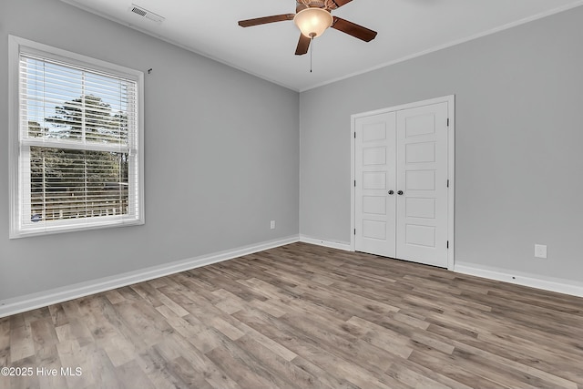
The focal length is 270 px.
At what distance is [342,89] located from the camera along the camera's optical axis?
175 inches

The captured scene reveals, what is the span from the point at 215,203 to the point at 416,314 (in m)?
2.79

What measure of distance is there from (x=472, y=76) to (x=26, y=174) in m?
4.76

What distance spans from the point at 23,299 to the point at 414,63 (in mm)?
5040

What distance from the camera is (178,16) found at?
9.20 feet

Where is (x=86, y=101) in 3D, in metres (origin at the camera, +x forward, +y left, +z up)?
(2.66, 2.06, 0.93)

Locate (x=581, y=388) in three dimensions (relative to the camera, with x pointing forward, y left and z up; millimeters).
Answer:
(1446, -1577, -1055)

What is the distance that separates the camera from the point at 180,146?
340 cm

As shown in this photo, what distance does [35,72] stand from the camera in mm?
2398

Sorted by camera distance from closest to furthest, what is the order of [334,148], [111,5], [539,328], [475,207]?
1. [539,328]
2. [111,5]
3. [475,207]
4. [334,148]

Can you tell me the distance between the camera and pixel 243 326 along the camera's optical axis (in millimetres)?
2096

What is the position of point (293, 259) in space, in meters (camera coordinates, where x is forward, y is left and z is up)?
(3.93, -0.03, -0.95)

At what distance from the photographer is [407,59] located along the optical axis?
370cm

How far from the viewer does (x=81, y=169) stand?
2.63 meters

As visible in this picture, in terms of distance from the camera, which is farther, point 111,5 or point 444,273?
point 444,273

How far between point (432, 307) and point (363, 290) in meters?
0.64

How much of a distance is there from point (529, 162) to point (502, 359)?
7.23ft

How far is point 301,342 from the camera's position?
6.14ft

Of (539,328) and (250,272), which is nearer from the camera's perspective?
(539,328)

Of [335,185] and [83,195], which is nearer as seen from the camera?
[83,195]

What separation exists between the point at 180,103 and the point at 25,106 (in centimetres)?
146

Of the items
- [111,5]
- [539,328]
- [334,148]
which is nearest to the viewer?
[539,328]

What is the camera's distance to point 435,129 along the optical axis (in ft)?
11.5
